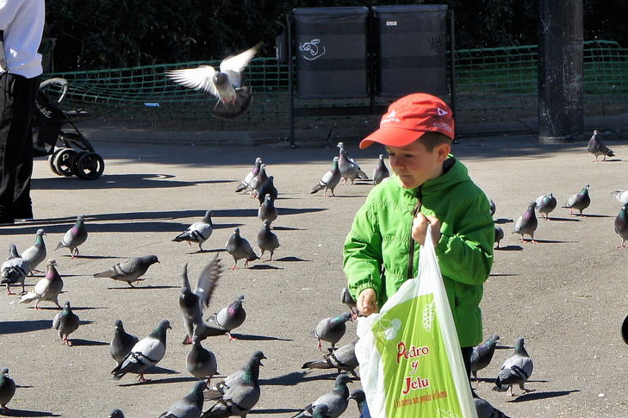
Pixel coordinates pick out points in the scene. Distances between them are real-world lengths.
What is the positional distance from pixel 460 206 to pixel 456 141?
10.5 m

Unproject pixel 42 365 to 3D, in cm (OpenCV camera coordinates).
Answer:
(-134, 78, 753)

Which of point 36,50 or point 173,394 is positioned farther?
point 36,50

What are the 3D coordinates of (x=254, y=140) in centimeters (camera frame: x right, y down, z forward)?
(-59, -68, 1526)

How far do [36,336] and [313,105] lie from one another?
7.54 metres

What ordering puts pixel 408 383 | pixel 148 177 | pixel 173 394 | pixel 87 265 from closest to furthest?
pixel 408 383
pixel 173 394
pixel 87 265
pixel 148 177

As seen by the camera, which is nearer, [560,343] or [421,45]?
[560,343]

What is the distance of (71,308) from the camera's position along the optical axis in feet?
27.1

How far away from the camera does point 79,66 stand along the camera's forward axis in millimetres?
16522

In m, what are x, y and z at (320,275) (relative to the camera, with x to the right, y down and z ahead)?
(0.04, 0.41, 9.53)

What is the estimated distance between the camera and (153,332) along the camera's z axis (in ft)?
24.1

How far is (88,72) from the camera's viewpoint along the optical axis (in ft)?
54.2

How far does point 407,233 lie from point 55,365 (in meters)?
3.20

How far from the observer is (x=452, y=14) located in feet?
50.9

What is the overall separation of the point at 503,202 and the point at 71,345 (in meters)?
4.81

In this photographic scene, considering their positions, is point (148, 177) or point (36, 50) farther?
point (148, 177)

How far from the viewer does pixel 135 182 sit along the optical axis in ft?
42.4

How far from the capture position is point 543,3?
48.7 feet

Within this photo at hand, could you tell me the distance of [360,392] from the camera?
6.69 meters

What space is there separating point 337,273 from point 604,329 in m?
1.97

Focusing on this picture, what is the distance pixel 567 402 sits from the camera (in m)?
6.85

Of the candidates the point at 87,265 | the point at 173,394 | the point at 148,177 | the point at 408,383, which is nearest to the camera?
the point at 408,383

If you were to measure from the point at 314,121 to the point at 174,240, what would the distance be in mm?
5659
